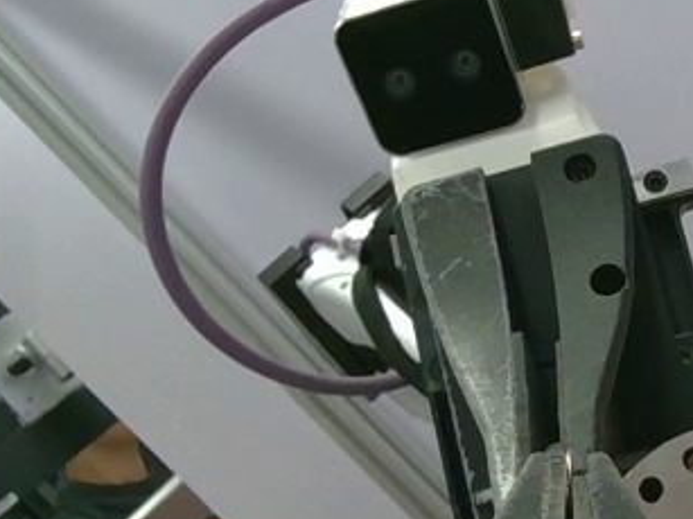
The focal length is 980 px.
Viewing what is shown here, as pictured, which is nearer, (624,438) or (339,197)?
(624,438)

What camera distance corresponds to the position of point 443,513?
32.58 inches

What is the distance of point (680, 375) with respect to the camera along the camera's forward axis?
0.22 meters

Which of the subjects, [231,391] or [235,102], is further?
[231,391]

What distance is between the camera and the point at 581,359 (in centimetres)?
19.2

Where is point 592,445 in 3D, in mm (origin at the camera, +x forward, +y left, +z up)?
(177, -45, -35)

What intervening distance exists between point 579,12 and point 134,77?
37.6 cm

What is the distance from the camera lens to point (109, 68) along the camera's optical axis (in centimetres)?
87.7

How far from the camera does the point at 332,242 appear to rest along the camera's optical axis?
54.9cm

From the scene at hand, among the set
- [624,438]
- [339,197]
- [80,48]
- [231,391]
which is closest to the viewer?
[624,438]

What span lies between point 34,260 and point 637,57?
0.74 metres

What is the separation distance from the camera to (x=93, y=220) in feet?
3.62

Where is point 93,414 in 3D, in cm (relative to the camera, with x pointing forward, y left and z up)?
(132.6, 30.2, -19.3)

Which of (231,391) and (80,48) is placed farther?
(231,391)

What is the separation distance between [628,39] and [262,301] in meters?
0.38

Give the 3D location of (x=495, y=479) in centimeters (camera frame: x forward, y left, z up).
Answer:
(18.5, -2.8, -4.2)

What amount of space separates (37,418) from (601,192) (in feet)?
3.87

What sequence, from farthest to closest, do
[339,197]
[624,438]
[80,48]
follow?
[80,48] > [339,197] > [624,438]

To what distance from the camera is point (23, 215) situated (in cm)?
115.8

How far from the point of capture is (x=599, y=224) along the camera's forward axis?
21.4cm

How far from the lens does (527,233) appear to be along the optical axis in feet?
0.75

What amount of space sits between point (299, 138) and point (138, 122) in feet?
0.47

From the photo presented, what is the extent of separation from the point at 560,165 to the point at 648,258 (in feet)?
0.10
